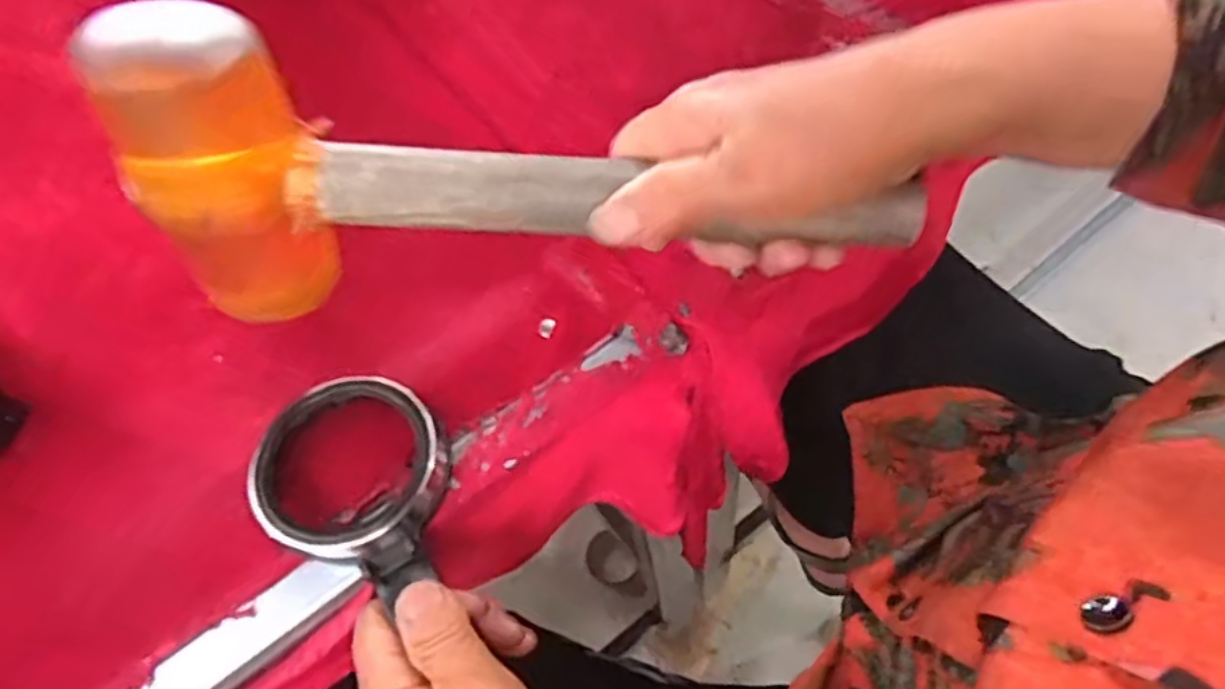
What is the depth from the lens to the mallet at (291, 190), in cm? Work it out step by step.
Edge pixels: (77, 28), (916, 241)
True span across the view ≈ 32.0 cm
Apparent span = √((916 − 77)² + (241 − 28)²) = 866 px
Focal length ≈ 780 px
Distance from the camera = focal length × true span / apparent span = 780 × 32.0 / 866 = 28.8 cm
